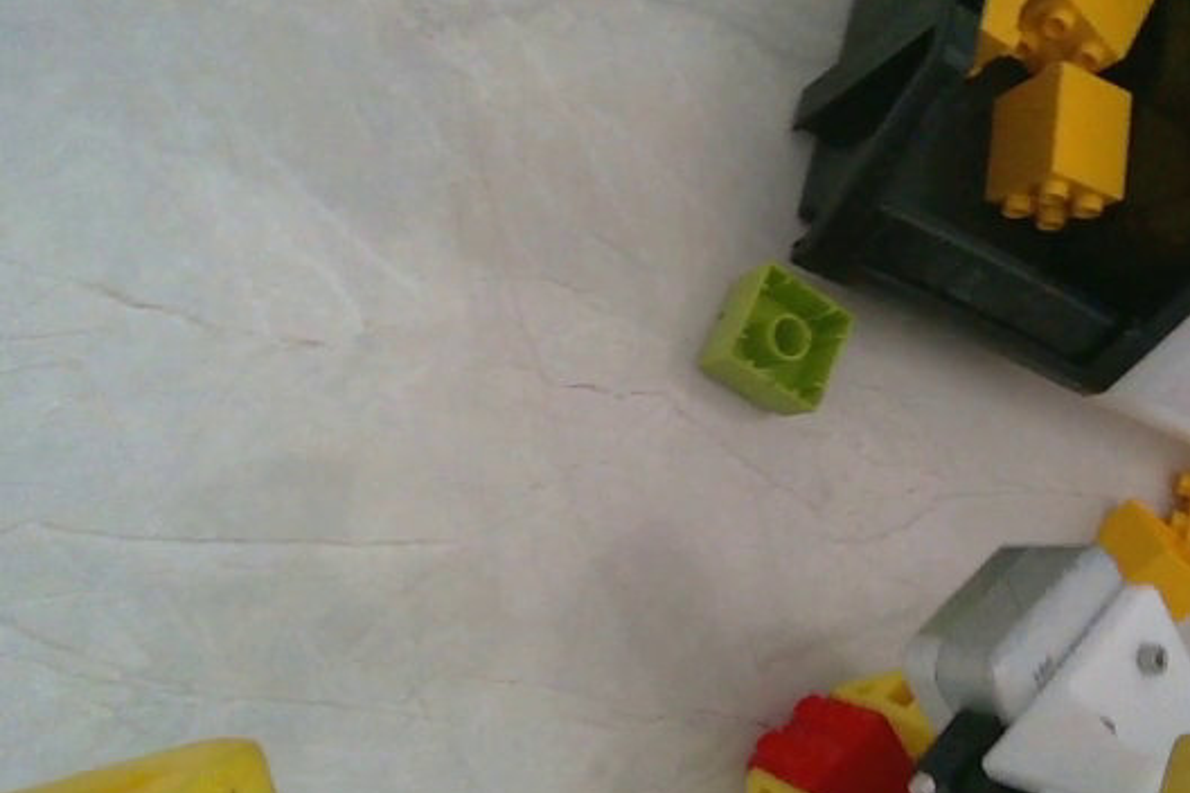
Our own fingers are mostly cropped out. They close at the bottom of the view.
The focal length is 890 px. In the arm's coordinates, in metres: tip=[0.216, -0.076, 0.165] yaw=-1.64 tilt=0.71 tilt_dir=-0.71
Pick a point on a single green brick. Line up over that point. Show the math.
Single green brick: pixel (780, 336)
Going straight down, the gripper lands at: (444, 638)
Gap right in the picture ≈ 0.090 m
Gap up in the picture ≈ 0.083 m
Picture right, in the arm's axes = (cos(yaw), sin(yaw)) = (cos(-1.64), sin(-1.64)) = (-0.069, -0.998)
Picture up, in the arm's axes = (-sin(yaw), cos(yaw)) = (0.998, -0.069)
Move = gap right * picture right + gap up * picture up = 0.090 * (-0.069, -0.998) + 0.083 * (0.998, -0.069) = (0.077, -0.096) m
New position = tip + move = (0.216, -0.076) + (0.077, -0.096) = (0.293, -0.172) m
Length of the move = sqrt(0.077^2 + (-0.096)^2) = 0.123 m
Lined up to begin with (within 0.02 m)? 0.123 >= 0.02, so no
